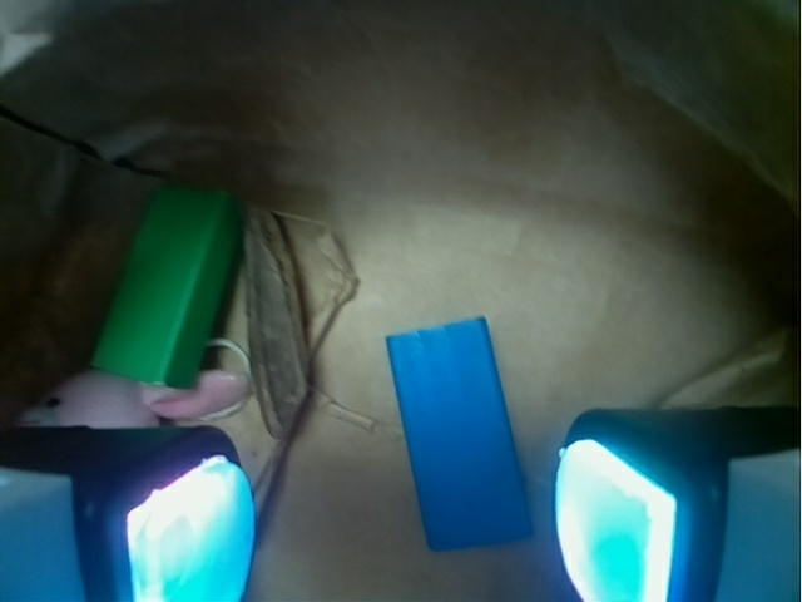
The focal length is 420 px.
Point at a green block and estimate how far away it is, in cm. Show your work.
Location: (188, 245)
Edges: (140, 380), (205, 190)
Span in the image = √((205 - 140)² + (380 - 190)²) = 201 px
Real span ≈ 6.1 cm
Distance from the camera = focal length × real span / span in the image = 420 × 6.1 / 201 = 12.7 cm
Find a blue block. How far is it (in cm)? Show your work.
Location: (460, 444)
Edges: (437, 327), (482, 545)
Span in the image = √((482 - 437)² + (545 - 327)²) = 223 px
Real span ≈ 6.0 cm
Distance from the camera = focal length × real span / span in the image = 420 × 6.0 / 223 = 11.3 cm
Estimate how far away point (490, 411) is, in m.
0.113
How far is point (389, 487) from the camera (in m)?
0.128
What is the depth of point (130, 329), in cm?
12.2
